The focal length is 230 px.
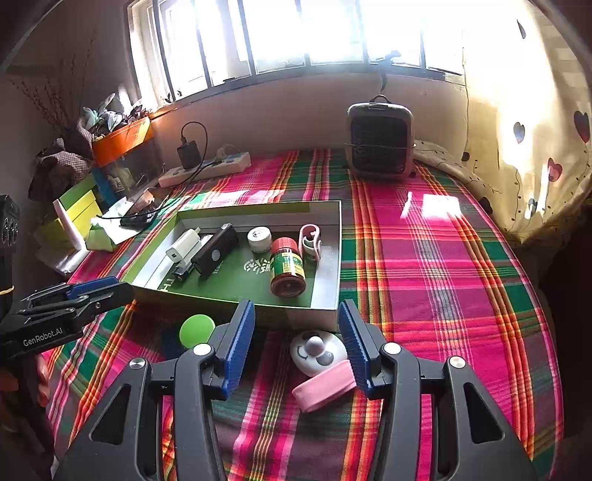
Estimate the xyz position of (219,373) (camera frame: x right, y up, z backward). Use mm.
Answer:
(-26, -44, -69)

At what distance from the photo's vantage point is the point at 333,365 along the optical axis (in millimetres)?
140

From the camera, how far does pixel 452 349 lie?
14.1 centimetres

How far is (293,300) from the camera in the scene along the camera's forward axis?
208 mm

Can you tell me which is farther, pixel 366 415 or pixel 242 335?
pixel 366 415

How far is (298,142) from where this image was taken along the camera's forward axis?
54.2 centimetres

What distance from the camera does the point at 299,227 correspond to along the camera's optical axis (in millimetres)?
285

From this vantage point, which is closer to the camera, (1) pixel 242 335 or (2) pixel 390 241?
(1) pixel 242 335

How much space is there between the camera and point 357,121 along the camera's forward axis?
31.8 cm

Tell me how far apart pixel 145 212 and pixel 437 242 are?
1.602 ft

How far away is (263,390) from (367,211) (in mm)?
252

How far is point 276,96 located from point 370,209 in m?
0.39

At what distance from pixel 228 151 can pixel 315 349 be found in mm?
535

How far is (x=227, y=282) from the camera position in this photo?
0.778ft

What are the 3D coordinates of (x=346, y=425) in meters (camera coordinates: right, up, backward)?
(0.036, -0.122, -0.119)

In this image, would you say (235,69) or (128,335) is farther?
(235,69)

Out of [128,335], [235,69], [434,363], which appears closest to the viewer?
[434,363]

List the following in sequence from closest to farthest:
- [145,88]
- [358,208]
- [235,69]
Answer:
[358,208] < [235,69] < [145,88]

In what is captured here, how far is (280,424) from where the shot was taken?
0.413 feet

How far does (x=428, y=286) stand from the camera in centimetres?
19.4

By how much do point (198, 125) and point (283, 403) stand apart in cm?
68.7

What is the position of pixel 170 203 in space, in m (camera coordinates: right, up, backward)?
(-0.257, 0.092, -0.415)

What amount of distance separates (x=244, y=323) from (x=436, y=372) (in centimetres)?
8.2
